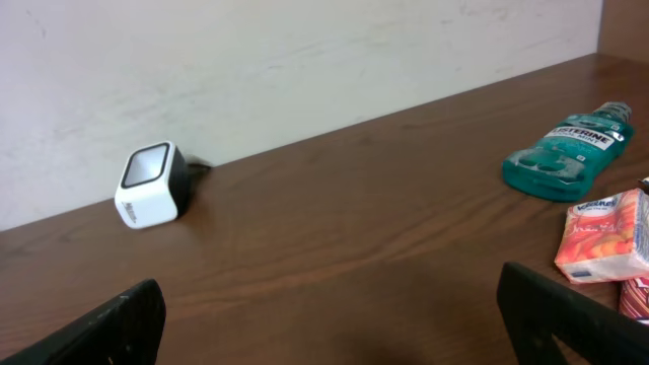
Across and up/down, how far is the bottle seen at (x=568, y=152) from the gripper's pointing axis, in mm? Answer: Shift 243 millimetres to the right and 37 millimetres down.
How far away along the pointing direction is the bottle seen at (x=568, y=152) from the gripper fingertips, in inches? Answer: That'd be 9.3 inches.
